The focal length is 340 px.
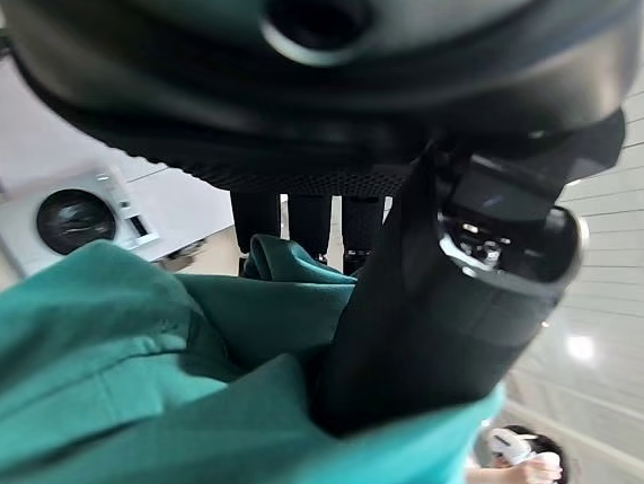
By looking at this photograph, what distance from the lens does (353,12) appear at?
1.89 inches

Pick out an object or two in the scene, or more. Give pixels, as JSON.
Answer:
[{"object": "teal cloth", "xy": [104, 360]}]

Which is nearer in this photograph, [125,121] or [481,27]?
[481,27]

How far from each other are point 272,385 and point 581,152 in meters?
0.080

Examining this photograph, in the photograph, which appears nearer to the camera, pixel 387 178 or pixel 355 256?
pixel 387 178

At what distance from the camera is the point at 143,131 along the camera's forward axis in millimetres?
76

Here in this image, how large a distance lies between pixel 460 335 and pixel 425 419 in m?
0.022

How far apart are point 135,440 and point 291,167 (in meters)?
0.068

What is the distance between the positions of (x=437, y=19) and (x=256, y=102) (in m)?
0.032

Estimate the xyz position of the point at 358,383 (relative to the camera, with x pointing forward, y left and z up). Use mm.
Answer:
(76, -8, -32)

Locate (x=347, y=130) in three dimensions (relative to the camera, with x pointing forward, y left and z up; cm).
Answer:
(6.6, -0.5, 2.1)

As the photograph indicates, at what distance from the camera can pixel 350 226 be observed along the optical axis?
0.145 metres

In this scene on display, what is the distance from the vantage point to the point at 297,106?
0.203 ft

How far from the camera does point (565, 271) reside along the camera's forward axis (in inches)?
2.33

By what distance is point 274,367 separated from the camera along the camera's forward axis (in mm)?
83

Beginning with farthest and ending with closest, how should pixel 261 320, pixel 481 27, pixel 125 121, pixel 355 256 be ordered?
pixel 355 256 > pixel 261 320 > pixel 125 121 > pixel 481 27

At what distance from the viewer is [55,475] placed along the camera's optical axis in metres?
0.068

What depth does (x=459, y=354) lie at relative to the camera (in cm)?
6.6
